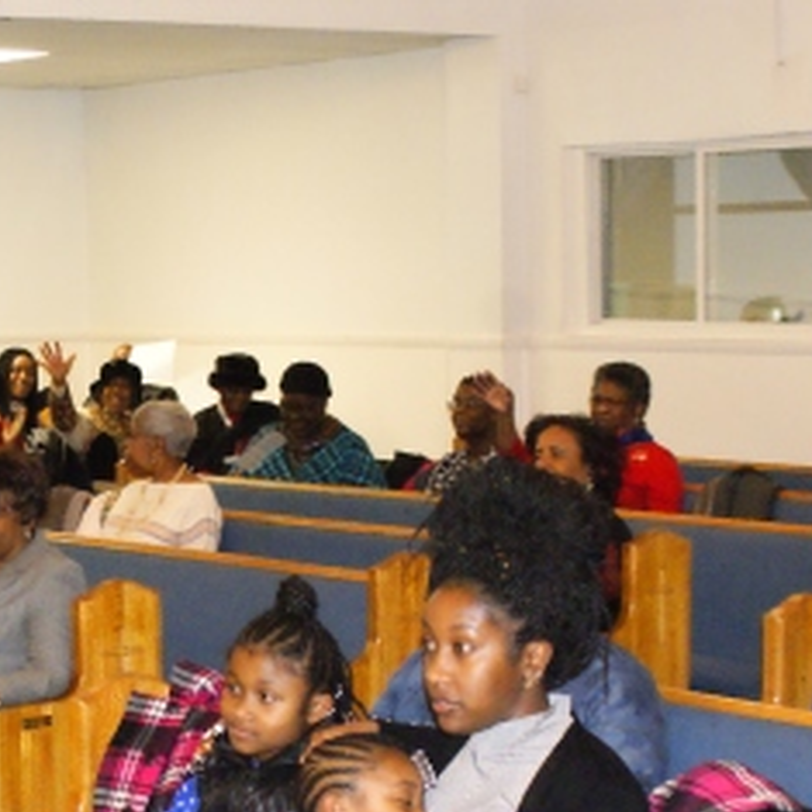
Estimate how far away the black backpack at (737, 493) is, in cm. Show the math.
Edge pixels: (705, 490), (779, 490)
Actual size ≈ 23.1 cm
Apparent size = 779 - 705 = 74 px
Focal length ≈ 2560 px
Distance from the camera = focal length · actual size / apparent size = 2560 · 23.1 / 74 = 799.1 cm
